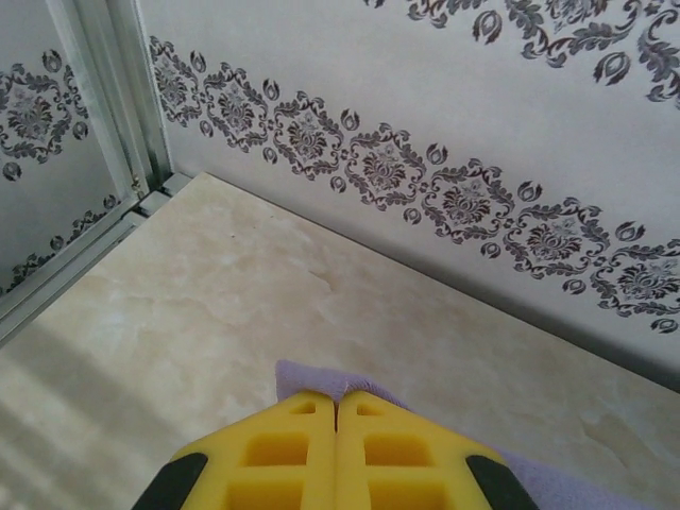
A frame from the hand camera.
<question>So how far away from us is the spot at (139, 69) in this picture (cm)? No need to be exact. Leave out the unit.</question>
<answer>31</answer>
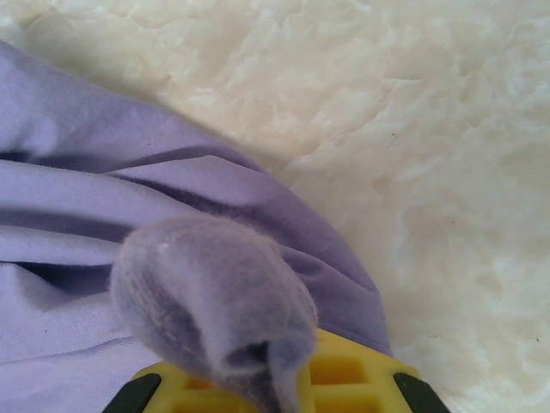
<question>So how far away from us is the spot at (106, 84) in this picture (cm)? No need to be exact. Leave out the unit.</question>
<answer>25</answer>
